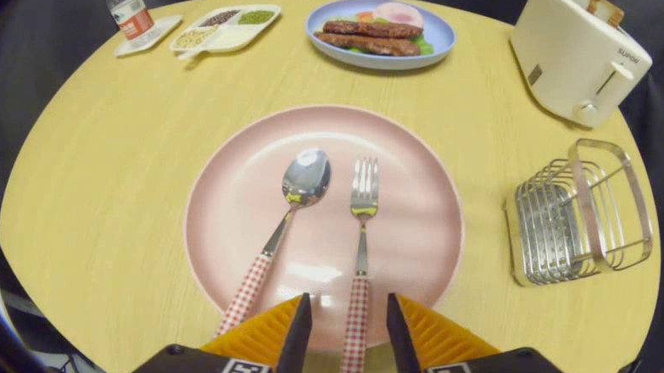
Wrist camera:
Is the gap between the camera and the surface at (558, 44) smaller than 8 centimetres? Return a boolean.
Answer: False
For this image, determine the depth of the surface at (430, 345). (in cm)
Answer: 8.7 centimetres.
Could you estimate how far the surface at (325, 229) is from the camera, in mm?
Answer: 198 millimetres.
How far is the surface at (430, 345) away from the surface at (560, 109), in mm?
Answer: 341 millimetres.
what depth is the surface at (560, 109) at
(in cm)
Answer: 23.7 centimetres.
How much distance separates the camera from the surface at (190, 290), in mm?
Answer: 178 millimetres.
